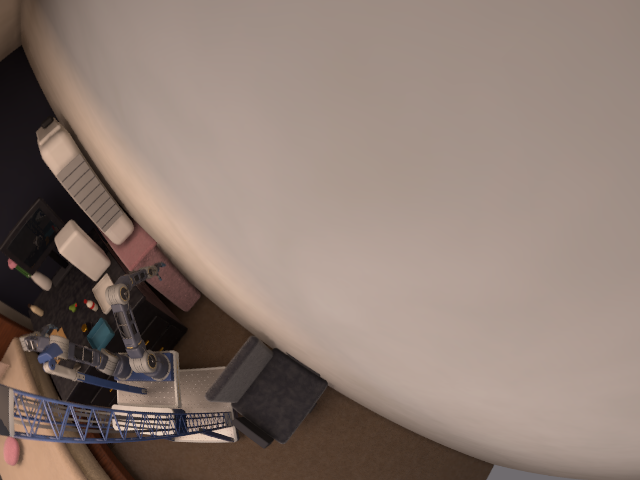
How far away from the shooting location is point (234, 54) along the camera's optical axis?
12.3 centimetres

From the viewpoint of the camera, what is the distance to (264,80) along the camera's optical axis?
128 mm

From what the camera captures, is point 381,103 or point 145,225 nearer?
point 381,103

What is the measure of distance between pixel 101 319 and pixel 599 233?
2142 mm

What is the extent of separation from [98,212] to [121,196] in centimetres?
30.7

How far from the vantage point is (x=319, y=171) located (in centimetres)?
16.2

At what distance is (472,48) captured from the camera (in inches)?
2.53

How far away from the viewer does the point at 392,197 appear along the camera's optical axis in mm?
142

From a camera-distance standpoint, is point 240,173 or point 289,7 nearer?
point 289,7

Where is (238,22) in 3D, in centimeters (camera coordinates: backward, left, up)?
(-10.3, 4.3, 11.4)

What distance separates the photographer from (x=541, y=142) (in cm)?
7.1

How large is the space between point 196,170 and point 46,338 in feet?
4.090

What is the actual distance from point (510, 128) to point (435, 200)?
0.181 ft

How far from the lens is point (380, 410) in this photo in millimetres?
1348

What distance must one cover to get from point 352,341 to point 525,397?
11.06 inches

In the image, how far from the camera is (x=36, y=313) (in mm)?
1293

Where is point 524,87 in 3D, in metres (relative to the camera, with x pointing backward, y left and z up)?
(-0.062, -0.070, 0.052)

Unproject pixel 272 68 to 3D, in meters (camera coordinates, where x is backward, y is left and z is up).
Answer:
(-0.119, 0.025, 0.090)

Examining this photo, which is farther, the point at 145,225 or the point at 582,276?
the point at 145,225

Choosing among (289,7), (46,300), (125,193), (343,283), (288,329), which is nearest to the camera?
(289,7)

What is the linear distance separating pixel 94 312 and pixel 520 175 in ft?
7.386

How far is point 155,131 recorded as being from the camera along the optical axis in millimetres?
267

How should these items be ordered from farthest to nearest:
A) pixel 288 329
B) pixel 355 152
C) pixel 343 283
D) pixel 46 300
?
pixel 46 300 > pixel 288 329 > pixel 343 283 > pixel 355 152
